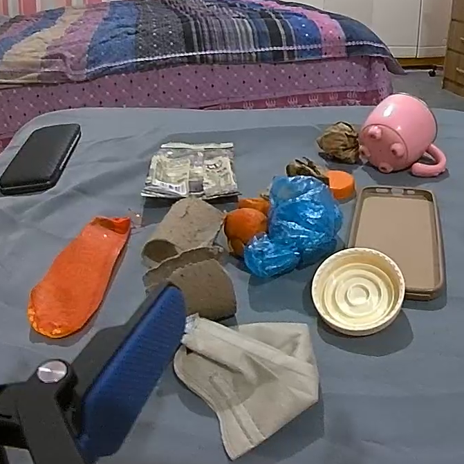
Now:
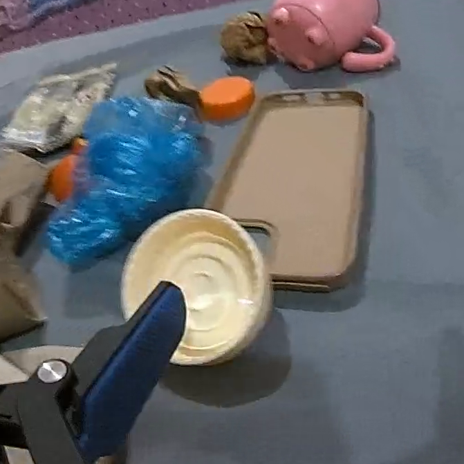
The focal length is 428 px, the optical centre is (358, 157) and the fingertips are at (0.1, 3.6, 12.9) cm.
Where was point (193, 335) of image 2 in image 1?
[357, 318]
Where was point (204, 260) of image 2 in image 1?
[359, 278]
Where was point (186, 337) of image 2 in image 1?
[352, 319]
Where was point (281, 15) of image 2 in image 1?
[374, 132]
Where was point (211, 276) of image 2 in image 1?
[365, 287]
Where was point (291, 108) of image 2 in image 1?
[381, 197]
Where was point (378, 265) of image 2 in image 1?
[451, 288]
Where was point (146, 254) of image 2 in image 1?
[324, 272]
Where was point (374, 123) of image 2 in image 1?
[438, 211]
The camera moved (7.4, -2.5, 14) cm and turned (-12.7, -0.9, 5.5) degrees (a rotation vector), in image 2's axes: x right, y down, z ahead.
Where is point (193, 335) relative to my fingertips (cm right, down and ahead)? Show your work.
Same point in image 1: (357, 318)
Lens distortion: too large to triangulate
Depth by eye ≈ 14.4 cm
Right of the camera ≈ -6.3 cm
Down from the camera ≈ 6.8 cm
Offset = (right, down, depth) − fingertips = (-6.3, 6.8, 14.4) − (0.1, 3.6, 12.9) = (-6.4, 3.2, 1.5) cm
Would the fingertips close on that exact spot? no
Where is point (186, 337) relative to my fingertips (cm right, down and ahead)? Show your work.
Same point in image 1: (352, 319)
Lens distortion: too large to triangulate
Depth by eye ≈ 14.3 cm
Right of the camera ≈ -6.6 cm
Down from the camera ≈ 6.8 cm
Offset = (right, down, depth) − fingertips = (-6.6, 6.8, 14.3) − (0.1, 3.6, 12.9) = (-6.7, 3.2, 1.4) cm
Would the fingertips close on that exact spot? no
